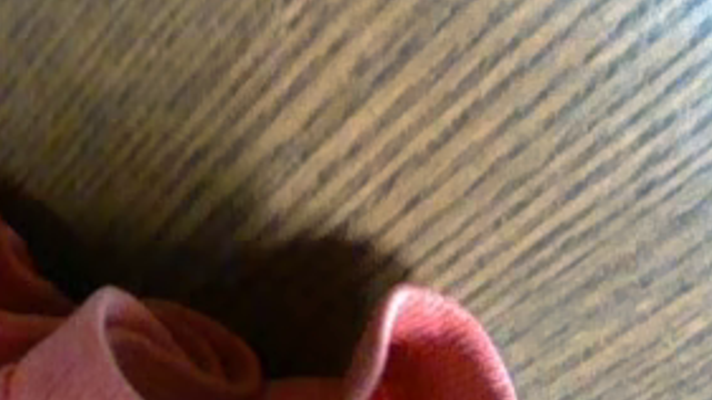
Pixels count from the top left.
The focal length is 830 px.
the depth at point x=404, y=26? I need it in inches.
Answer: 2.8 inches
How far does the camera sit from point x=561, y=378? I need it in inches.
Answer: 3.5 inches
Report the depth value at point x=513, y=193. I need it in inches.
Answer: 3.1 inches
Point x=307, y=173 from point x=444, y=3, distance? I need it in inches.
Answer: 0.8 inches
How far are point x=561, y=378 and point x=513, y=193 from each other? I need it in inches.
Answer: 0.9 inches
